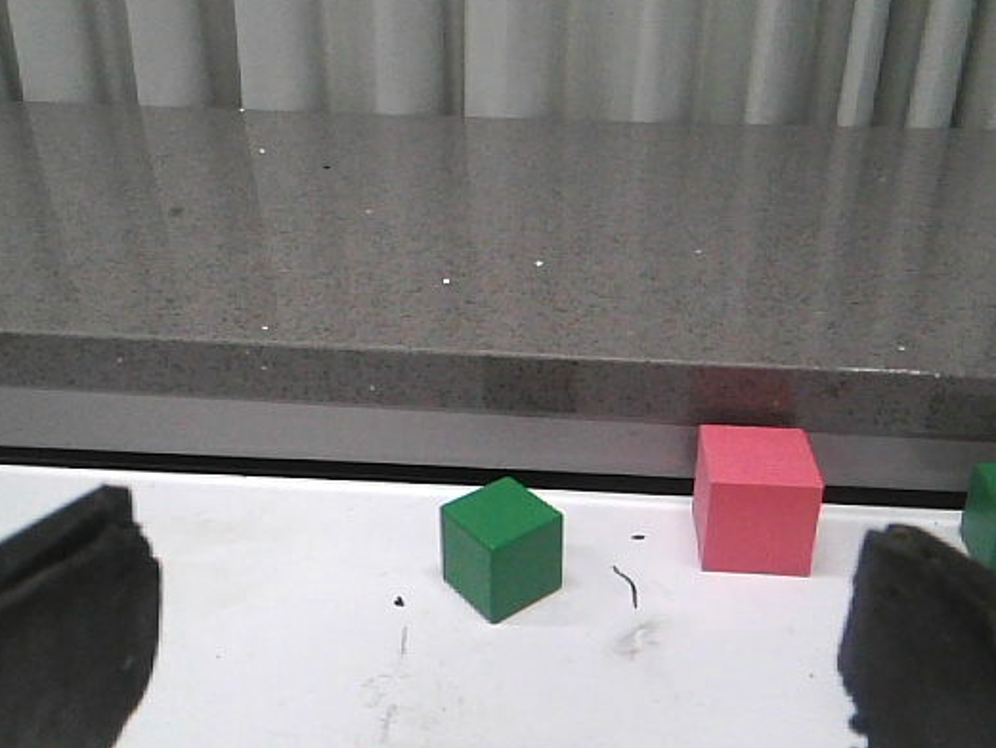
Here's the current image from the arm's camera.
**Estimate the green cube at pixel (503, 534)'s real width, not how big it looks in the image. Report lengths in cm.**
I'd estimate 6.3 centimeters.

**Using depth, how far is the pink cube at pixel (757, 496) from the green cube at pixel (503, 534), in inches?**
~5.4 inches

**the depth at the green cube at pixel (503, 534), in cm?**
47.5 centimeters from the camera.

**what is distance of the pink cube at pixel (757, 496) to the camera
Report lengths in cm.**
49.9 centimeters.

